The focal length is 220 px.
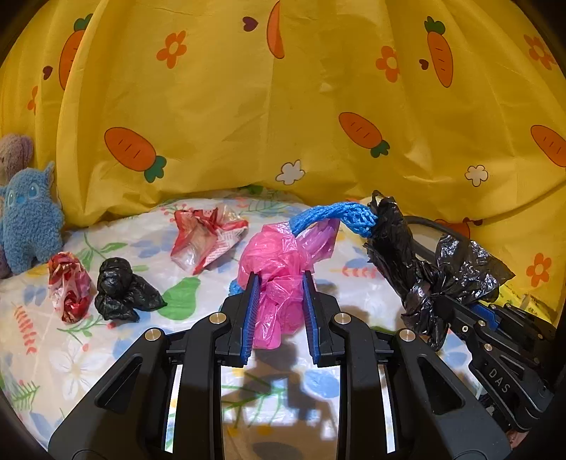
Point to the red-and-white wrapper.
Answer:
(69, 287)

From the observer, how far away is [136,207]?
38.7 cm

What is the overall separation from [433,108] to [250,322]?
580 millimetres

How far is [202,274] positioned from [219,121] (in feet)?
0.863

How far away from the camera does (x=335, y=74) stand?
1.385 feet

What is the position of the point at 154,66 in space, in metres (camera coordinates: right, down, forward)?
(-0.252, -0.319, 0.285)

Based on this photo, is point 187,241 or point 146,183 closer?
point 187,241

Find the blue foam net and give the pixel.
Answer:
(334,213)

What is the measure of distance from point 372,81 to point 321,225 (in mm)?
438

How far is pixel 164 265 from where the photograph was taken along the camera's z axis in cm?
30.3

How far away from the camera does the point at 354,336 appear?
6.5cm

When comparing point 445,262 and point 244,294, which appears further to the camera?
point 445,262

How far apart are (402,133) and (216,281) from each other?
51.8 cm

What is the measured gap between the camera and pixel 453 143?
0.372 m

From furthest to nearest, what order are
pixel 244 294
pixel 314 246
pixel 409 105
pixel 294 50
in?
pixel 409 105 → pixel 294 50 → pixel 314 246 → pixel 244 294

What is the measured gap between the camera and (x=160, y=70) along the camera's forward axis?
293 millimetres

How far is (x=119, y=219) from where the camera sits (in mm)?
362

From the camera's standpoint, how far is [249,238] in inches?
15.03

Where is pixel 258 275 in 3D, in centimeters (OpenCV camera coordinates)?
(-1.2, 2.6, 11.0)

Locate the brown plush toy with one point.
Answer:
[14,152]

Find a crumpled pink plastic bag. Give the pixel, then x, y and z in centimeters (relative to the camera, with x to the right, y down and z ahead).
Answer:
(283, 280), at (0.2, 2.8, 11.1)

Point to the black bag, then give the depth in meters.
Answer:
(414, 269), 0.143 meters
